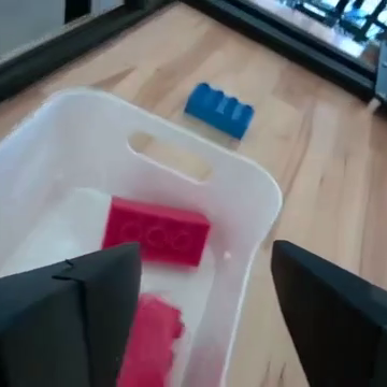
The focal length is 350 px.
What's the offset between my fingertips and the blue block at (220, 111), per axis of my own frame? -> Looks like 3.3 cm to the right, 1.8 cm up and 25.5 cm forward.
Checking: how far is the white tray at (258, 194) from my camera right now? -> Roughly 20.6 cm.
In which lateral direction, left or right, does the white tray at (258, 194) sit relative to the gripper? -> Right, judging by the image.
